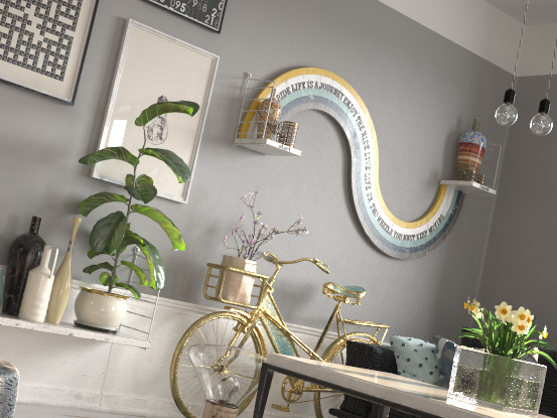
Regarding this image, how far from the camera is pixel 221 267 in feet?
14.8

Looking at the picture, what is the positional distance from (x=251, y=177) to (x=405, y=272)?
143 centimetres

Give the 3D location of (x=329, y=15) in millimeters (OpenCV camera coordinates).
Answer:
(298, -1132, 5230)

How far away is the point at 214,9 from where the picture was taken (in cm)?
464

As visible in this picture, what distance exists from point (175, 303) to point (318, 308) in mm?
1054

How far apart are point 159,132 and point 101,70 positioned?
0.44 meters

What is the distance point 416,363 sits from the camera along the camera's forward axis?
4.67 m

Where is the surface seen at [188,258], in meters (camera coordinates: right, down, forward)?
(-0.47, 0.26, 4.67)

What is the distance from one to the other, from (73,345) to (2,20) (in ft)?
5.12

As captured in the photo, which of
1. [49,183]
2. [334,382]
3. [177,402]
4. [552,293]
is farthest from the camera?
[552,293]

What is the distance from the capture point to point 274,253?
506cm

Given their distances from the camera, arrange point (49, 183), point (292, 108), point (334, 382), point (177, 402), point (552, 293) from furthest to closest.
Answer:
point (552, 293) > point (292, 108) > point (177, 402) > point (49, 183) > point (334, 382)

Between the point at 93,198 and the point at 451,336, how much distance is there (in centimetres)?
300

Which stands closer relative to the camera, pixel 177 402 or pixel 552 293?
pixel 177 402

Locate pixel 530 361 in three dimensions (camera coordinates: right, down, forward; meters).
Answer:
(1.25, 0.76, 4.56)

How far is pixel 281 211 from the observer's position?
5.07 metres

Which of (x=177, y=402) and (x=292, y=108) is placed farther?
(x=292, y=108)

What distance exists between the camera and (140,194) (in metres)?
4.01

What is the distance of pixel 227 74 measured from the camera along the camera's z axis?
15.6ft

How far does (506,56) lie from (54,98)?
3.54 m

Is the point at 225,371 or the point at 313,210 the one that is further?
the point at 313,210

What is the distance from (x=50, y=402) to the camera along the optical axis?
4155 mm

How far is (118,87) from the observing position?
14.1 ft
